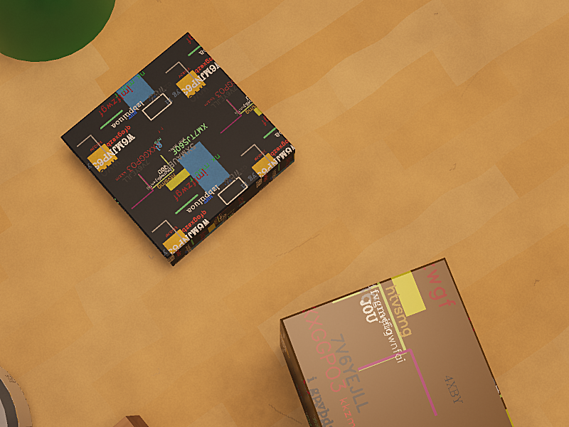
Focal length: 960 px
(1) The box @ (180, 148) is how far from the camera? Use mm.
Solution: I'd estimate 492 millimeters.
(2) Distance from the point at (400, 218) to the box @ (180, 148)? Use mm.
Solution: Looks like 123 millimeters.
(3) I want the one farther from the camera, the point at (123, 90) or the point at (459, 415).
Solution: The point at (123, 90) is further.
